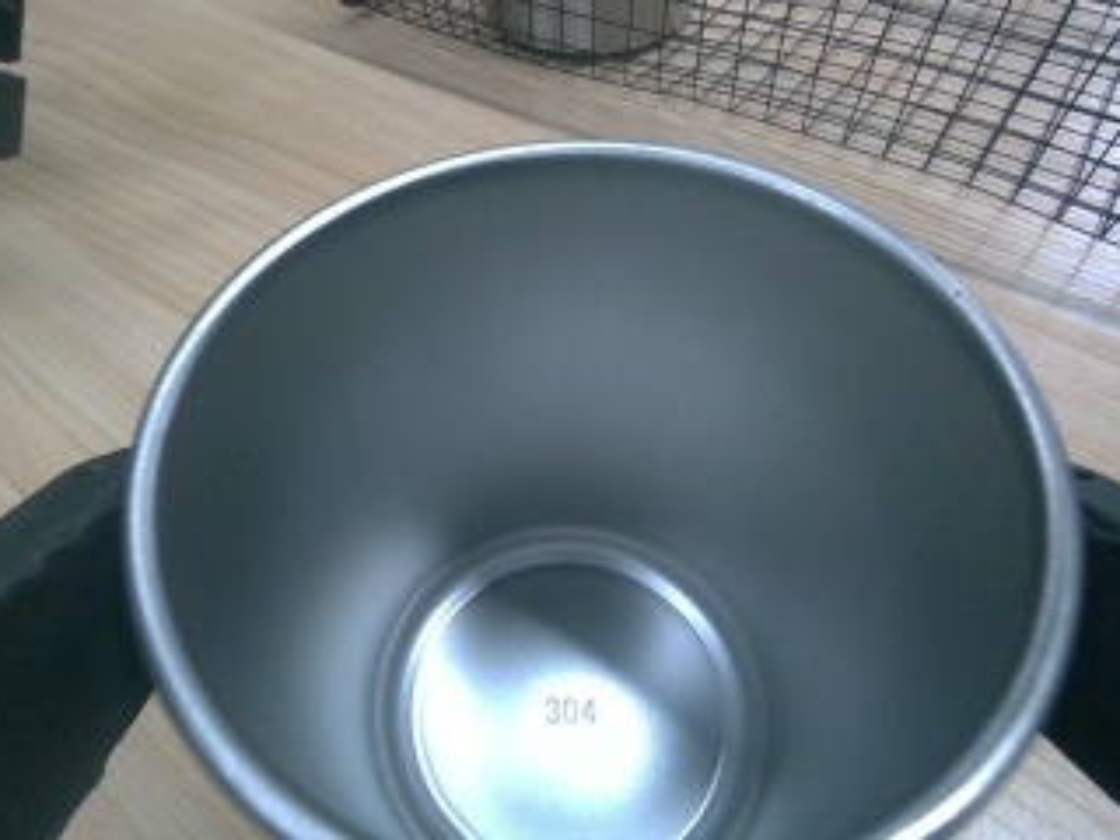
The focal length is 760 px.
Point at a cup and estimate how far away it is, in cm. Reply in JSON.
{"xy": [596, 435], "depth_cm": 10.4}
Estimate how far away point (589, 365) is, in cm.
9.9
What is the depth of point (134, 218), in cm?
26.2
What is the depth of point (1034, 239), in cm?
22.2
